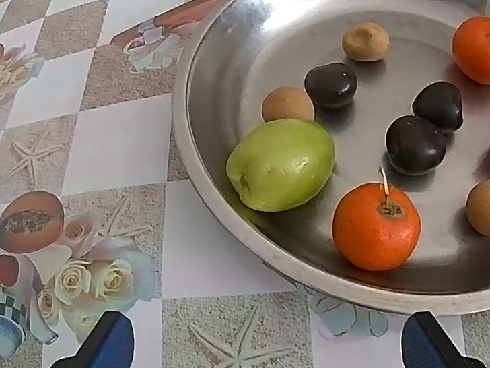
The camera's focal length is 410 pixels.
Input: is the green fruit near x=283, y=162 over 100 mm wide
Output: No
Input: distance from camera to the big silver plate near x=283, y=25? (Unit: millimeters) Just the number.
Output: 240
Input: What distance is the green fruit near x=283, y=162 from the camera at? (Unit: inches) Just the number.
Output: 6.5
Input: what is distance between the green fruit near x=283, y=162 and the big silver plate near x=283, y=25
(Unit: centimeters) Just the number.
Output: 12.2
